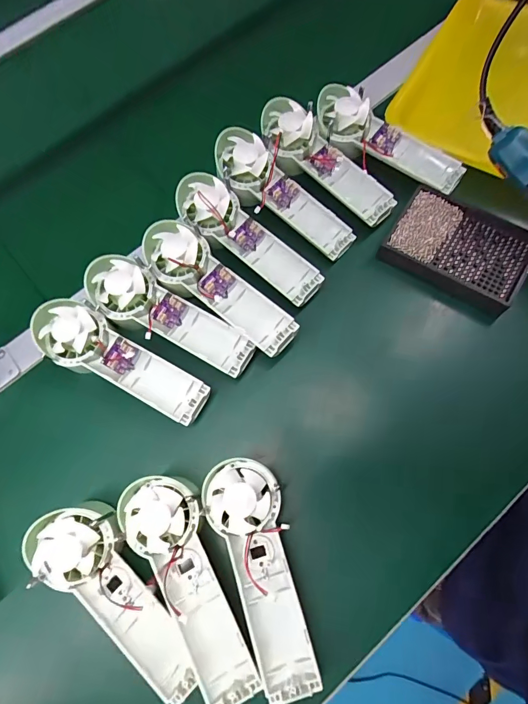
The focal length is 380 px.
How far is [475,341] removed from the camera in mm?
426

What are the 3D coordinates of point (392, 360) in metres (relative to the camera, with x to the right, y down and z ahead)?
(0.153, 0.010, 0.450)

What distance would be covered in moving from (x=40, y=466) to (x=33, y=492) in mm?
29

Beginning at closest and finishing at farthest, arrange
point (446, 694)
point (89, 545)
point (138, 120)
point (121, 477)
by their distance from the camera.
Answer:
1. point (89, 545)
2. point (121, 477)
3. point (138, 120)
4. point (446, 694)

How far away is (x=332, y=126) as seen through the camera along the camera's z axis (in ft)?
1.360

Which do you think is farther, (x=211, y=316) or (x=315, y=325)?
(x=315, y=325)

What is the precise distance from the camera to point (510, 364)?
0.422 m

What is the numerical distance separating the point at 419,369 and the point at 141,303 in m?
0.322

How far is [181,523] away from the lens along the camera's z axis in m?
0.305

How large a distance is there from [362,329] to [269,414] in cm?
14.4

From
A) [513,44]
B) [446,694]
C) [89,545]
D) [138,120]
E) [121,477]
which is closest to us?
[89,545]

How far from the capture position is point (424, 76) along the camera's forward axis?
49.0cm

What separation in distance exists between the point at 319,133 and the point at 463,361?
11.95 inches

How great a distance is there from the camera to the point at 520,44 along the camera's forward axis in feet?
1.221

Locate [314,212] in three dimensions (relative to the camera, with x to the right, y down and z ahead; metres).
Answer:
(0.055, -0.151, 0.409)

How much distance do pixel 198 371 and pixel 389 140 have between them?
0.323 meters

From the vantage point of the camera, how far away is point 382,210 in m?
0.400

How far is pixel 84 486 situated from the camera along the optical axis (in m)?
0.480

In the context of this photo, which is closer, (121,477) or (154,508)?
(154,508)

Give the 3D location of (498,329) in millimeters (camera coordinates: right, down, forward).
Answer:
(256, -25, 414)

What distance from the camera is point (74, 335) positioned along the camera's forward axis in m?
0.354

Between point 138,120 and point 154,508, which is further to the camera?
point 138,120

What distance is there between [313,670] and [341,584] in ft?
0.209
